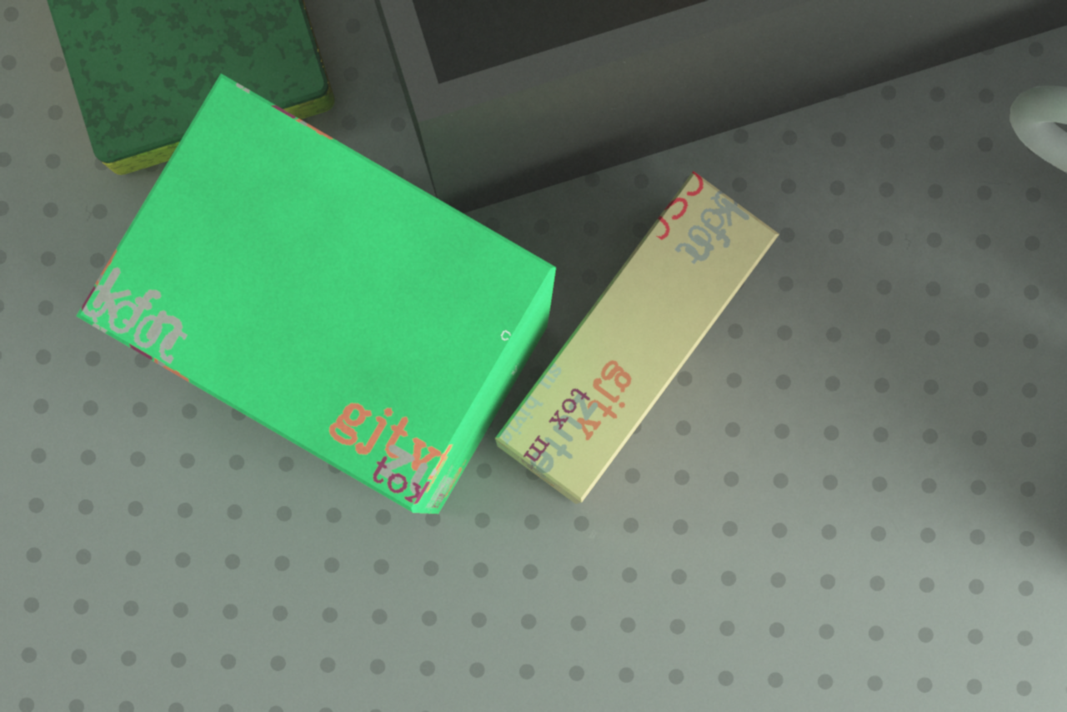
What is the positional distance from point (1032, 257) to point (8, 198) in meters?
0.305

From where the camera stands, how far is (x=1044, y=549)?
0.684m

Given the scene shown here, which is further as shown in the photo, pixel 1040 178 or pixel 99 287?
pixel 1040 178

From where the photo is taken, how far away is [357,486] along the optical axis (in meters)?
0.684

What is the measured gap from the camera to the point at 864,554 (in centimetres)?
68.4

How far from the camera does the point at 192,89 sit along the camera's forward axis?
0.662 metres

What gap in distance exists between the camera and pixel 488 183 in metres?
0.646

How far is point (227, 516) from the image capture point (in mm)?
683

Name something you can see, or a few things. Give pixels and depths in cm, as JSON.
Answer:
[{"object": "box", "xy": [324, 298], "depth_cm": 52.1}]

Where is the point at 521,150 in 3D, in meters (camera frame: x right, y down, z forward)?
(-0.003, -0.054, 0.605)

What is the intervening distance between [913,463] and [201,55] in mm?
240

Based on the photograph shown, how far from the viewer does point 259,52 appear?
2.176 feet

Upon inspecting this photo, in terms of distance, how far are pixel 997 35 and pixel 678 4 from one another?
94mm

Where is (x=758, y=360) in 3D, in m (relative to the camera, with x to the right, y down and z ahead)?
(0.067, 0.001, 0.688)

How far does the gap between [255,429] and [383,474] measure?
0.173m

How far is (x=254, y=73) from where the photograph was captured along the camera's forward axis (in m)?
0.663
